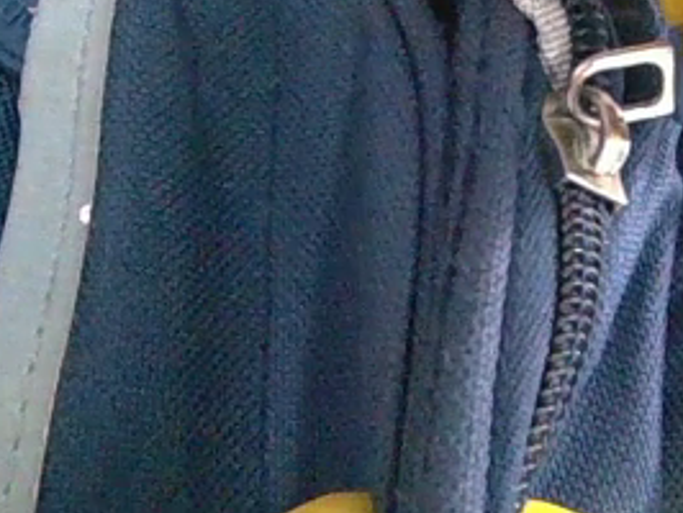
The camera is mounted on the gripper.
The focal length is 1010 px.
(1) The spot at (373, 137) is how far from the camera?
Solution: about 11.1 centimeters
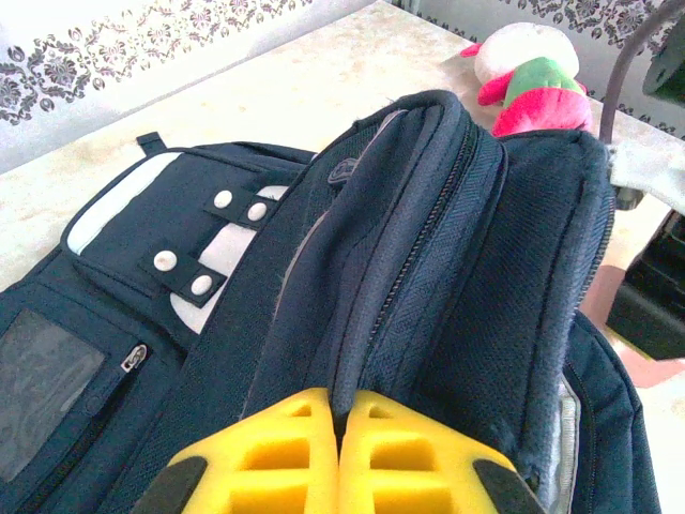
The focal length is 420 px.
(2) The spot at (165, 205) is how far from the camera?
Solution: about 33.5 centimeters
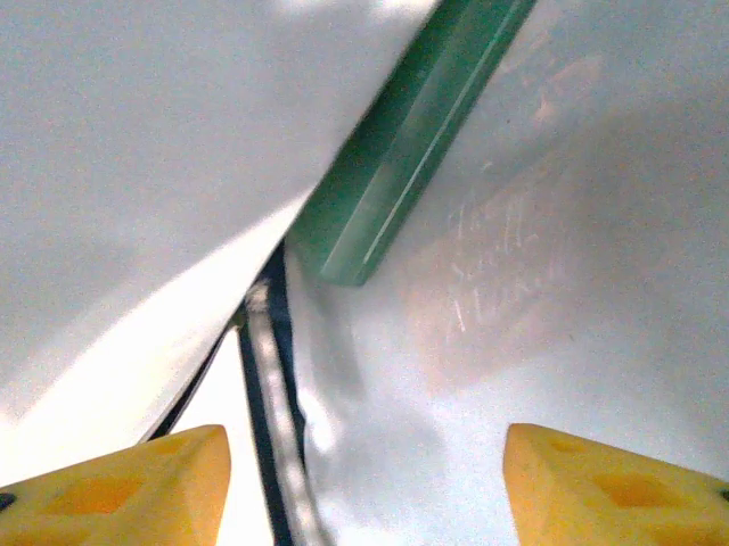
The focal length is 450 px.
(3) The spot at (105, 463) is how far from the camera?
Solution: about 7.3 centimeters
